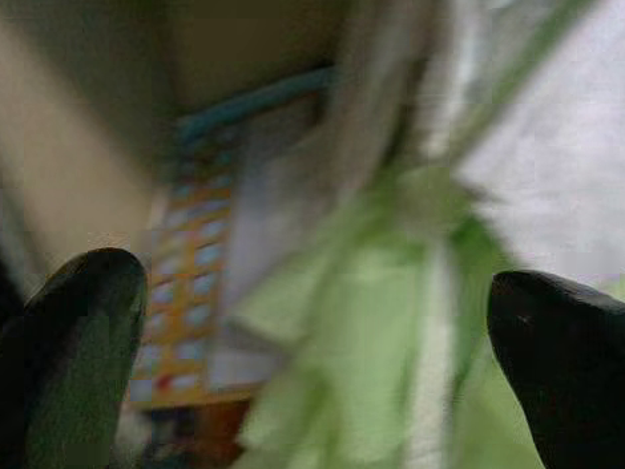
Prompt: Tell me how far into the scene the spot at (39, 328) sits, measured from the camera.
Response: approximately 0.068 metres

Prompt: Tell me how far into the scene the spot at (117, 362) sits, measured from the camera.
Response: approximately 0.085 metres

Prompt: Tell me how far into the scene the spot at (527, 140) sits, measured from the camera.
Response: approximately 0.184 metres

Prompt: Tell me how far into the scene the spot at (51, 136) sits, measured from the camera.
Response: approximately 0.435 metres

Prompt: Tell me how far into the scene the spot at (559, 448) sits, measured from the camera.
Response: approximately 0.081 metres

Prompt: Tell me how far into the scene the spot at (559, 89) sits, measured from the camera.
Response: approximately 0.179 metres

